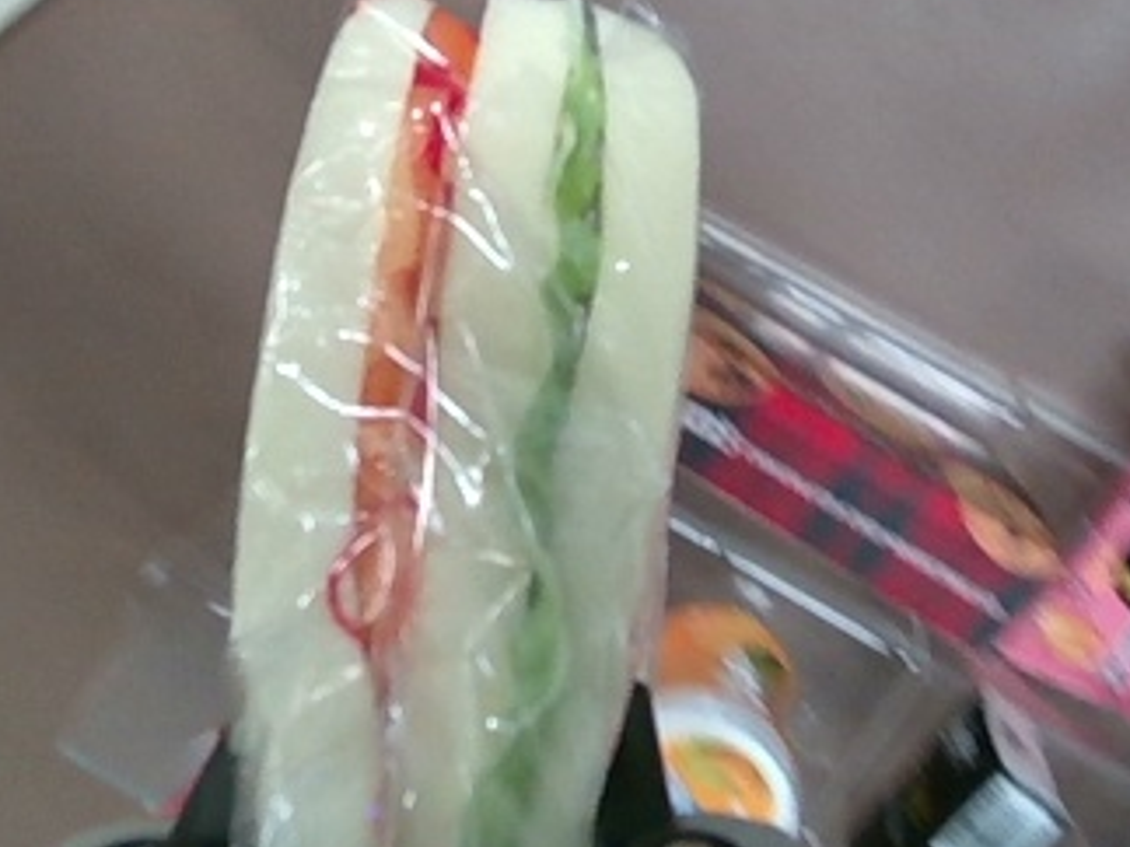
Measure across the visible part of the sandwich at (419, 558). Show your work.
Real size ≈ 4.4 cm
Endpoints: (234, 538), (659, 585)
Apparent size = √((659 - 234)² + (585 - 538)²) = 428 px
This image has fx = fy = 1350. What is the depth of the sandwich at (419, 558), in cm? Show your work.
Depth = focal length × real size / apparent size = 1350 × 4.4 / 428 = 13.9 cm
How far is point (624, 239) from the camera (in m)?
0.159
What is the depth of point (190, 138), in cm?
55.7
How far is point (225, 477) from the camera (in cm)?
57.7
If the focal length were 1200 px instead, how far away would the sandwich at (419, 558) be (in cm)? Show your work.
Depth = focal length × real size / apparent size = 1200 × 4.4 / 428 = 12.3 cm
